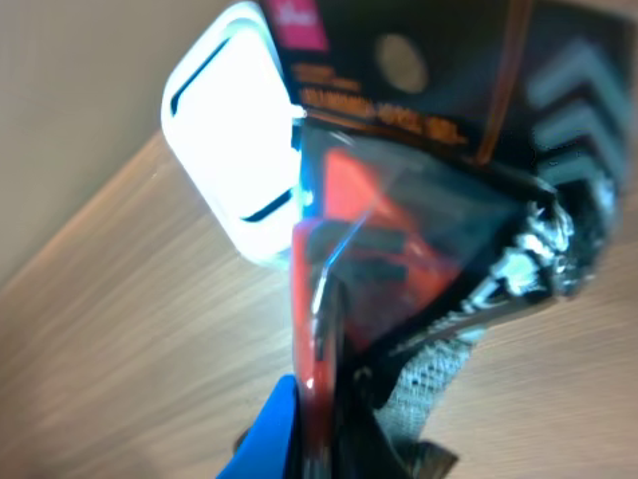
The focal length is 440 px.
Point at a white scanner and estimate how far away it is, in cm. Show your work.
Position in the image: (229, 144)
Edges: (199, 37), (281, 262)
Apparent size = sqrt((281 - 199)**2 + (262 - 37)**2) = 239 px
True size ~ 12.7 cm
Distance = focal length * true size / apparent size = 440 * 12.7 / 239 = 23.4 cm
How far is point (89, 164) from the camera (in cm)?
41.6
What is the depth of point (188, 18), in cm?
30.1
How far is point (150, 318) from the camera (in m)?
0.404
